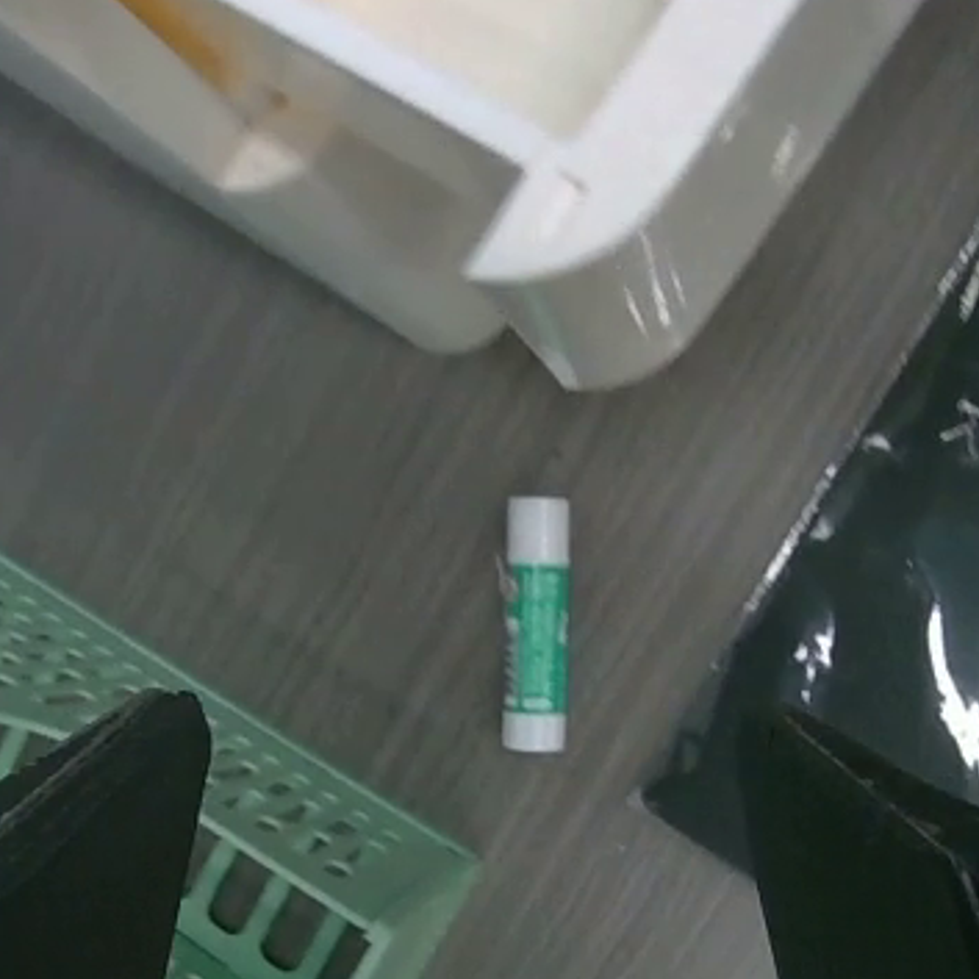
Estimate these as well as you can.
Sideways adjustment for the glue stick at pixel (536, 553)? Give it in millimetres. Use a full sentence.
Measured sideways from the fingers, the position of the glue stick at pixel (536, 553) is 18 mm to the right.
Along the gripper's pointing direction, how far is the fingertip plane from the glue stick at pixel (536, 553)? Give it in millimetres. Use a full sentence.
The forward offset of the glue stick at pixel (536, 553) from the gripper's fingertips along the gripper's axis is 147 mm.
